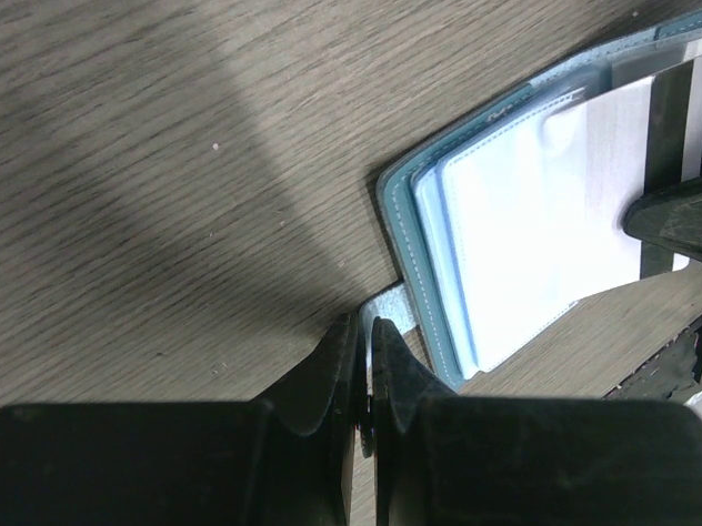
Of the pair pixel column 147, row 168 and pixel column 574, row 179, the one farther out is pixel column 574, row 179.
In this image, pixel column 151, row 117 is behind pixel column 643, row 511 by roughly 6.9 centimeters.
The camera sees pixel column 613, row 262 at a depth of 18.2 centimeters.
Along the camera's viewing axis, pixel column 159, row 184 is 10.5 centimeters out.
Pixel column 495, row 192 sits 14.2 centimeters from the camera.
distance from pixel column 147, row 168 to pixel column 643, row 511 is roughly 10.1 centimeters
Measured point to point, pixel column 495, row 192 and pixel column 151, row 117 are 9.5 centimeters apart.
